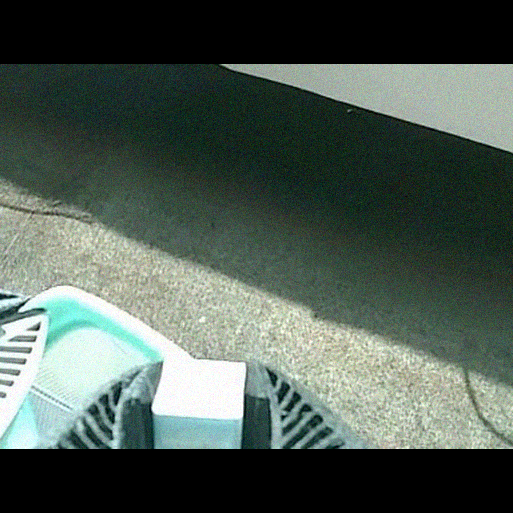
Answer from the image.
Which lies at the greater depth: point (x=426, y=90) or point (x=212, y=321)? Point (x=212, y=321)
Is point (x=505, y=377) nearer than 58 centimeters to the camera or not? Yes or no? Yes
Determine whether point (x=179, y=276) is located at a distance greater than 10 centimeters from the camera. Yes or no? Yes
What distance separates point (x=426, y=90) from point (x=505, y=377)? Roughly 15.2 centimeters
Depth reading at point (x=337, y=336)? Roughly 32.1 centimeters
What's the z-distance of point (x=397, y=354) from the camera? Roughly 31.5 centimeters
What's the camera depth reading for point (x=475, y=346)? Roughly 31.7 centimeters
